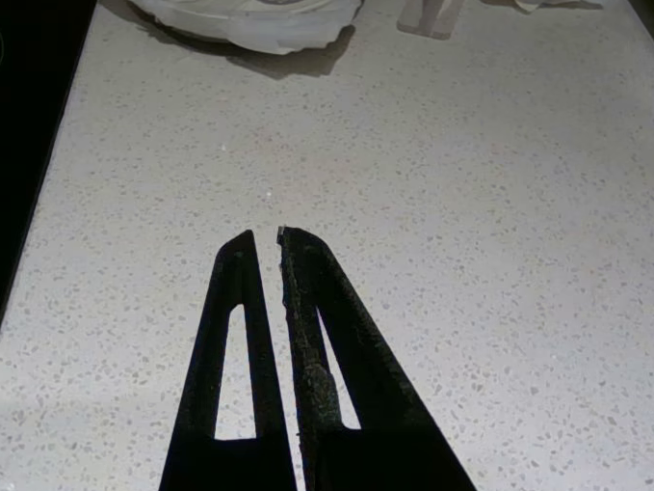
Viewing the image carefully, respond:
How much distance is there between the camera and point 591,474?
32.2 cm

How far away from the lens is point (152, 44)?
1.673ft

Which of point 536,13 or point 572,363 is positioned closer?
point 572,363

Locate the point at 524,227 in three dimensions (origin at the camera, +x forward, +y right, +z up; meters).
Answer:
(0.421, 0.123, 0.011)

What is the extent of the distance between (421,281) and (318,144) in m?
0.131

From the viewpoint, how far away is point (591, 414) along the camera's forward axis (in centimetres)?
34.3

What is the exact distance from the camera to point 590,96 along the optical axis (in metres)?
0.511

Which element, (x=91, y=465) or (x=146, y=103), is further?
(x=146, y=103)

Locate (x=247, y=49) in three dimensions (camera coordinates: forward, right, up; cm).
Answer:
(51.6, -6.9, 16.3)

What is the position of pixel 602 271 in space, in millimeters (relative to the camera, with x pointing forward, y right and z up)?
(404, 164, -16)

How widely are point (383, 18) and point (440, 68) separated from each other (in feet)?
0.261

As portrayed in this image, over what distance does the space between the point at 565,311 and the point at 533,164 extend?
0.120 meters

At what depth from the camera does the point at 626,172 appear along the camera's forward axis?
462mm

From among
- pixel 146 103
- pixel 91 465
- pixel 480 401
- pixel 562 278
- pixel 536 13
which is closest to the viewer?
pixel 91 465

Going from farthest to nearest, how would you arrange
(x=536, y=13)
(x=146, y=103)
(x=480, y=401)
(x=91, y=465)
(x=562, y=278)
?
(x=536, y=13) > (x=146, y=103) > (x=562, y=278) > (x=480, y=401) > (x=91, y=465)

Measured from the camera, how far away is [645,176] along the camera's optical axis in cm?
46.1

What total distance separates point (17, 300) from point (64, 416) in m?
0.083

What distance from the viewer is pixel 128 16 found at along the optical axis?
1.742 ft

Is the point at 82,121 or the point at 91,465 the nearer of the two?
the point at 91,465

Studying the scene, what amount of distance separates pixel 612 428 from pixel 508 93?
0.878 ft

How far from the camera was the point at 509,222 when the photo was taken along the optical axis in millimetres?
422

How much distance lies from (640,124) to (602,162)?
5.6 cm

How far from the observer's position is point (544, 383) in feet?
1.151
